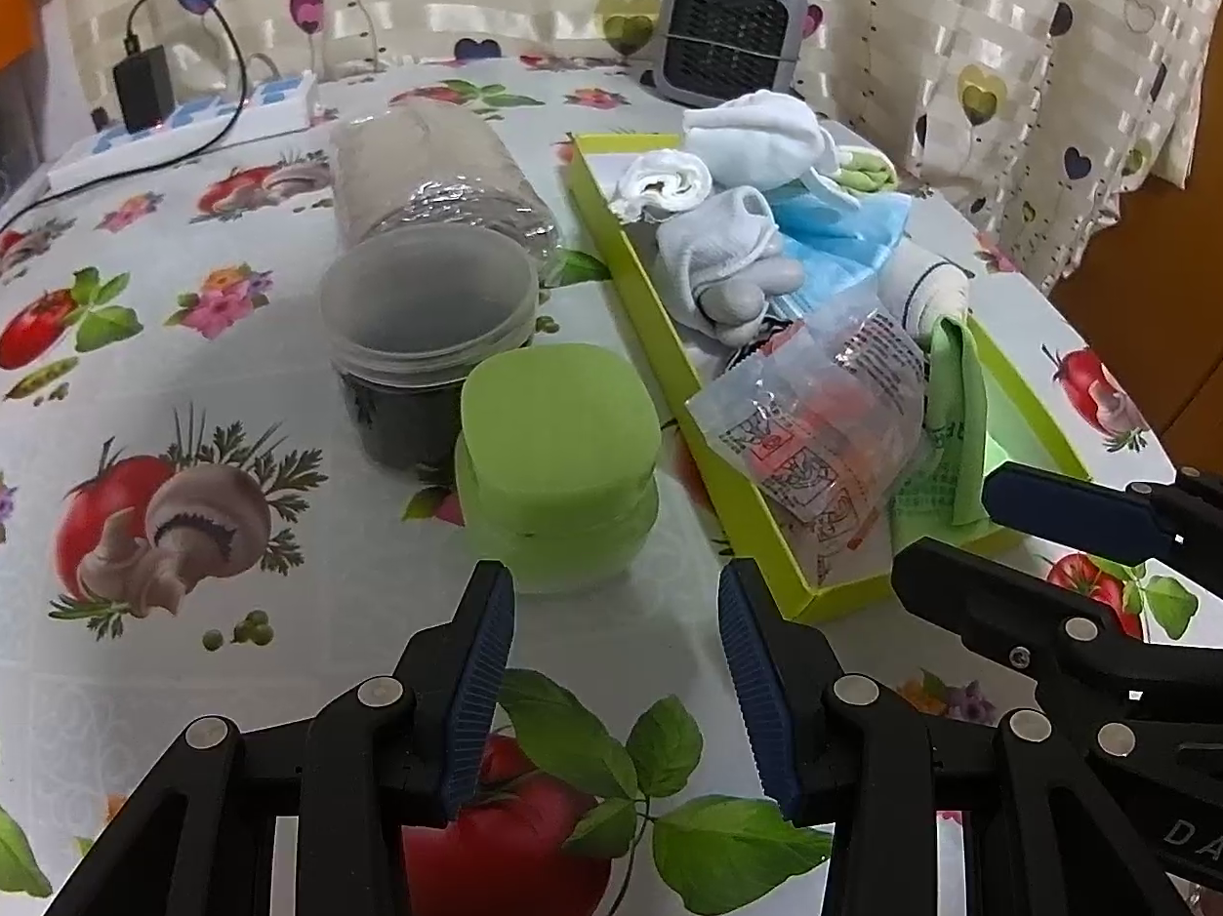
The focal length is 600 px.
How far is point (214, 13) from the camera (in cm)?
32.7
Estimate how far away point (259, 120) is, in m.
0.330
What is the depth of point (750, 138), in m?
0.200
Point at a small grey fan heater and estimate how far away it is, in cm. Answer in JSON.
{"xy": [731, 31], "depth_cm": 36.8}
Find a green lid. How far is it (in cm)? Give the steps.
Position in the image: (557, 431)
Edge pixels: (469, 458), (656, 415)
Size in the image = √((656 − 469)² + (458 − 415)²) = 192 px
Real size ≈ 4.2 cm
Depth = focal length × real size ÷ size in the image = 600 × 4.2 ÷ 192 = 13.1 cm
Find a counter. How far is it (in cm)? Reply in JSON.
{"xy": [125, 304], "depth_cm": 21.6}
